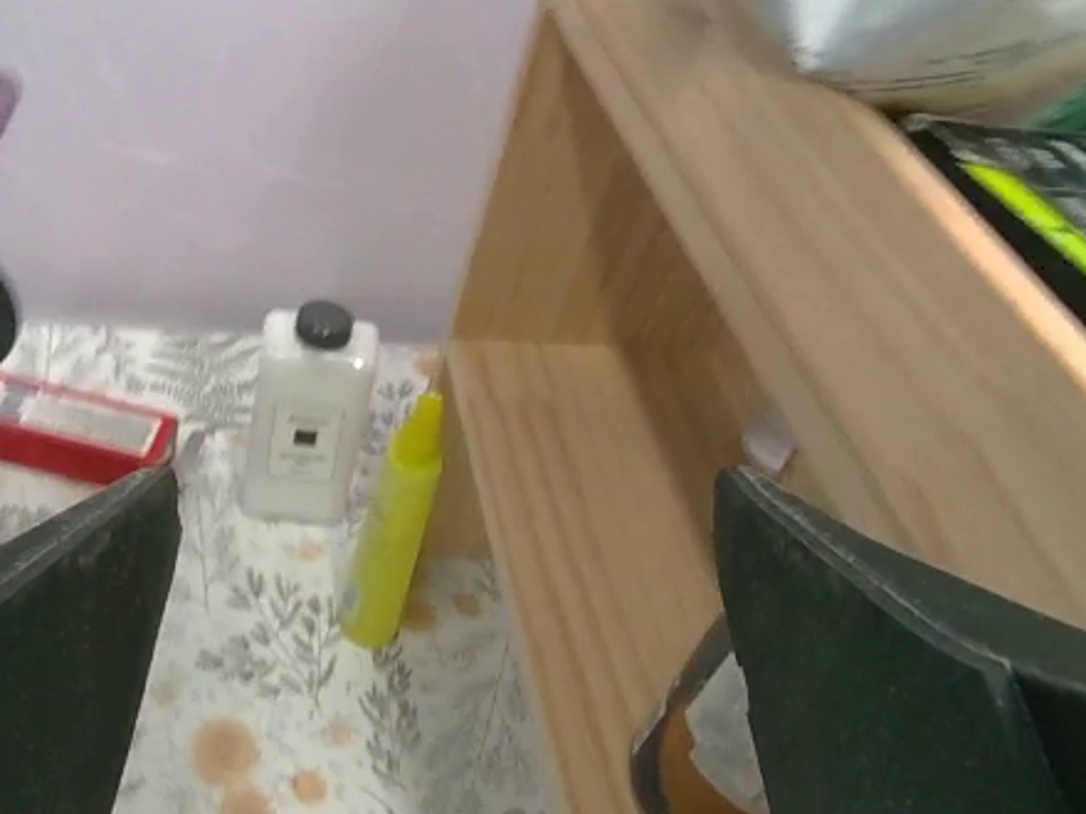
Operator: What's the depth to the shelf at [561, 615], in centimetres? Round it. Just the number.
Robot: 44
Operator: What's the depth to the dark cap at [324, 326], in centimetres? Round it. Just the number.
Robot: 61
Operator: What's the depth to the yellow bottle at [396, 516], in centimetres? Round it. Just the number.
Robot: 57
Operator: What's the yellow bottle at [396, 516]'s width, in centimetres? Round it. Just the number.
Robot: 4
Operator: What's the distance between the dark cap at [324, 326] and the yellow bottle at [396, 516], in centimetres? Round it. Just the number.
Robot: 13
